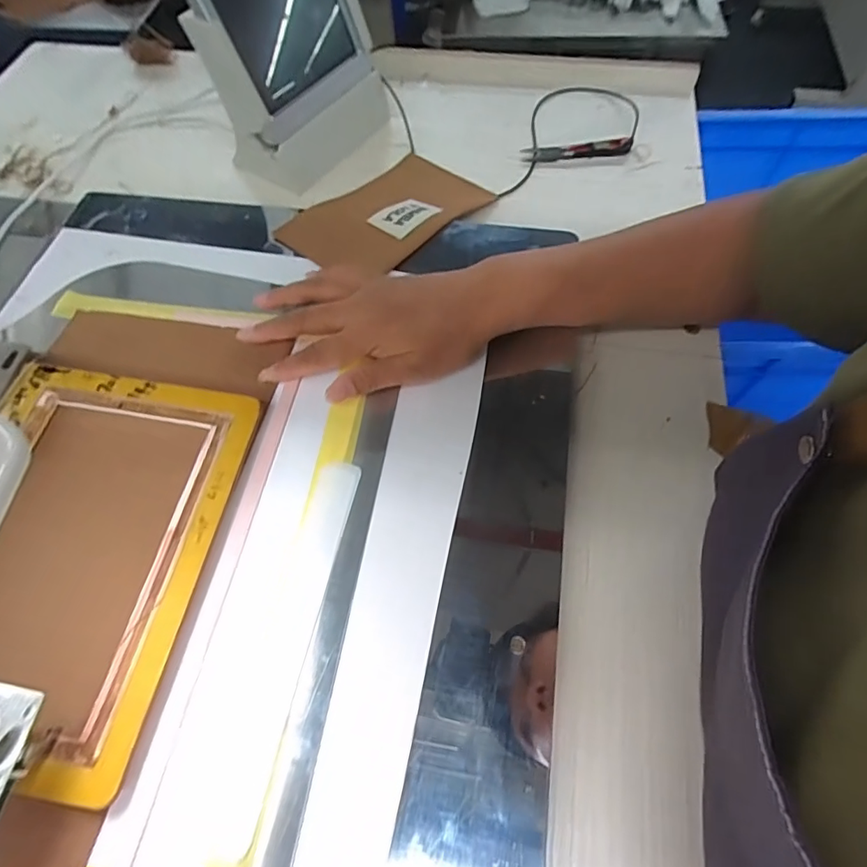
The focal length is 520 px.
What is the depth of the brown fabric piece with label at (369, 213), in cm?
45.8
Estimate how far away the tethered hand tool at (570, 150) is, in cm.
50.8
